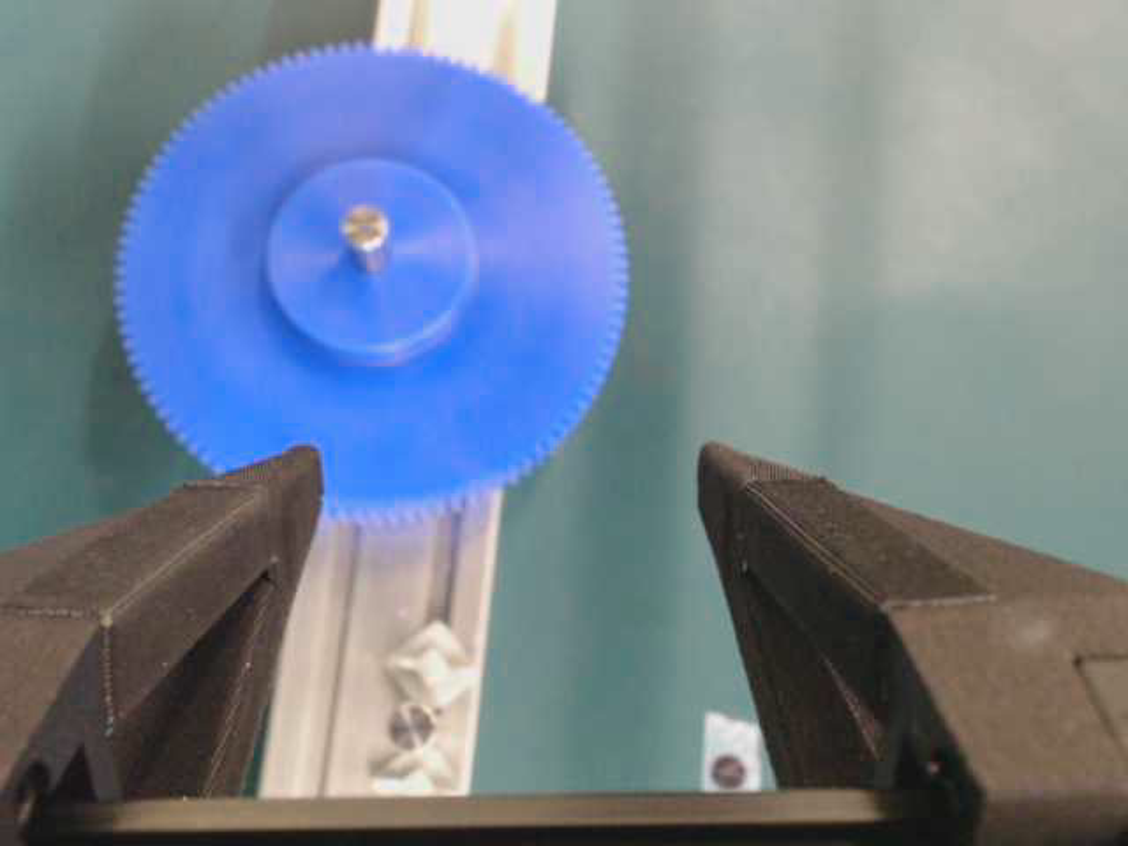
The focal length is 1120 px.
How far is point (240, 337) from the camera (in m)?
0.34
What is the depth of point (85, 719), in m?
0.10
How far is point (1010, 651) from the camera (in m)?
0.09
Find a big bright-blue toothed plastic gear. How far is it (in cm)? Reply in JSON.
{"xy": [436, 374], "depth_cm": 33.6}
